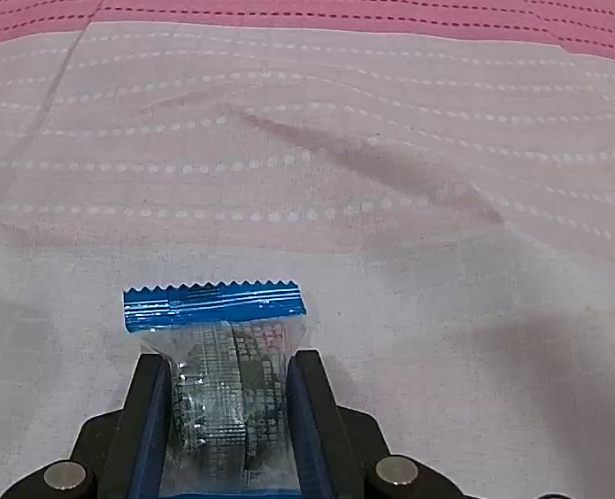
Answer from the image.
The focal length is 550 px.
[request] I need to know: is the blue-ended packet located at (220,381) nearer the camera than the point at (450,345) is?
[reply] yes
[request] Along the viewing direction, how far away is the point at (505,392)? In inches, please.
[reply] 5.1 in
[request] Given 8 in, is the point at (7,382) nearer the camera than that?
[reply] yes
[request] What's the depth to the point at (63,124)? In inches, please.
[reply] 7.2 in
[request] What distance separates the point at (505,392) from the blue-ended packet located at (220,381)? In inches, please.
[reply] 2.9 in
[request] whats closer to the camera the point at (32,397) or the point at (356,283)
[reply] the point at (32,397)
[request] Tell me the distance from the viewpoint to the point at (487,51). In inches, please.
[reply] 9.0 in
